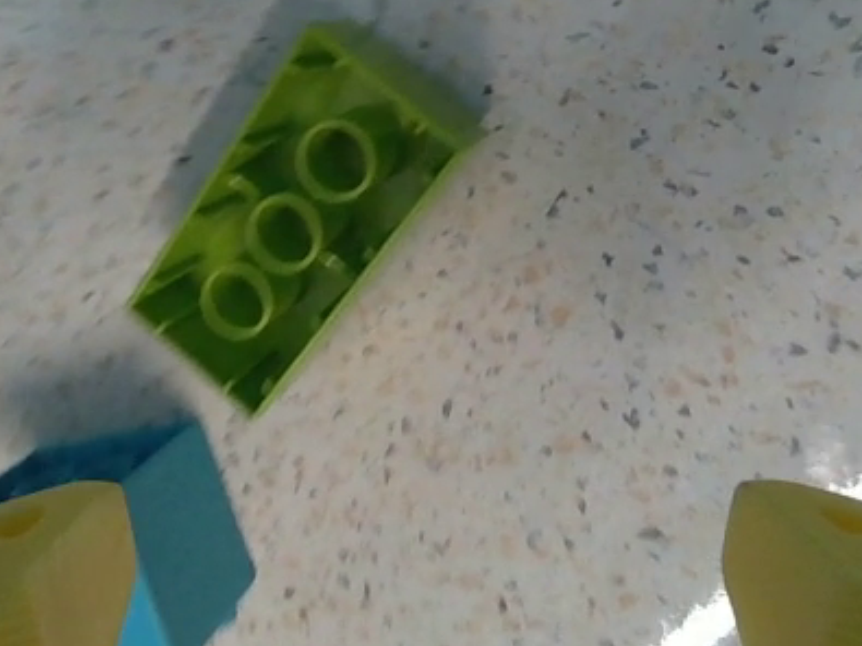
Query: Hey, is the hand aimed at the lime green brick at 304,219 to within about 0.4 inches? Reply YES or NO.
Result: NO
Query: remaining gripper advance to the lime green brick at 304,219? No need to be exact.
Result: 2 inches along the approach axis.
